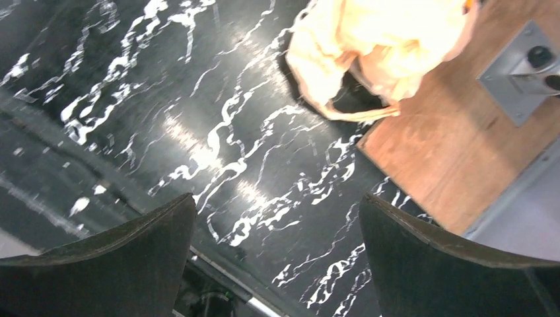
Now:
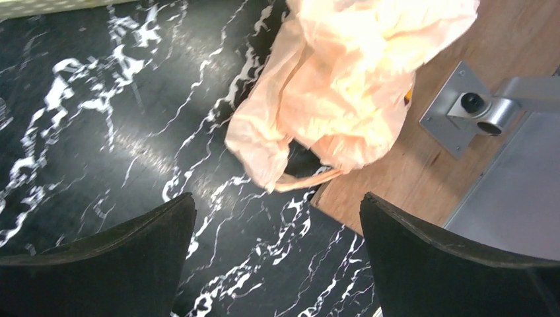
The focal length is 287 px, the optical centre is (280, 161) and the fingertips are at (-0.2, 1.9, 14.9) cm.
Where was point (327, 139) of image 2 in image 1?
[382, 52]
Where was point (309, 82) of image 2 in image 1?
out of view
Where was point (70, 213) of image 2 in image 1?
[145, 112]
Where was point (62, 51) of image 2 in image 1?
out of view
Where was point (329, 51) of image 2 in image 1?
out of view
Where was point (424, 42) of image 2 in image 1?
out of view
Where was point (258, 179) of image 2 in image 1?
[311, 98]
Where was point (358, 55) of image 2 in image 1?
out of view
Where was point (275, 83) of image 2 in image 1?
out of view
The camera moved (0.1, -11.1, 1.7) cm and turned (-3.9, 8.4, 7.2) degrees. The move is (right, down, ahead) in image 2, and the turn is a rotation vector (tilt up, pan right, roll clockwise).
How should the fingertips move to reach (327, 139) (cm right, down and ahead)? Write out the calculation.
Match in image 1: (382, 52)
Lens distortion: small
With the camera's turn undone = (382, 52) rotated by (3.9, -8.4, -7.2) degrees = (324, 24)
Parallax in y = 24 − 139 = -115 px
Pixels from centre = 24 − 161 = -137 px
Depth = (focal length × move down − pixels from centre × move ahead) ÷ parallax = (287 × (-11.1) − (-137) × 1.7) ÷ (-115) = (-3185.7 − (-232.9)) ÷ (-115) = -2952.8 ÷ (-115) = 25.7 cm
Right of the camera = (x − centre x) × depth ÷ focal length = (327 − 280) × 25.7 ÷ 287 = 4.2 cm
Down from the camera = (y − centre y) × depth ÷ focal length = (139 − 161) × 25.7 ÷ 287 = -2.0 cm
Offset = (right, down, depth) − fingertips = (4.2, -2.0, 25.7) − (-0.2, 1.9, 14.9) = (4.4, -3.9, 10.8) cm
Is that point where the fingertips would close? no
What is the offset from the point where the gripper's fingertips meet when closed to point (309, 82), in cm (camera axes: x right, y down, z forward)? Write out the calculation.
Match in image 1: out of view, so can't triangulate
Depth ≈ 21.1 cm
Right of the camera = (x − centre x) × depth ÷ focal length = (309 − 280) × 21.1 ÷ 287 = 2.1 cm
Down from the camera = (y − centre y) × depth ÷ focal length = (82 − 161) × 21.1 ÷ 287 = -5.8 cm
Offset = (right, down, depth) − fingertips = (2.1, -5.8, 21.1) − (-0.2, 1.9, 14.9) = (2.3, -7.7, 6.2) cm
Is that point where the fingertips would close? no
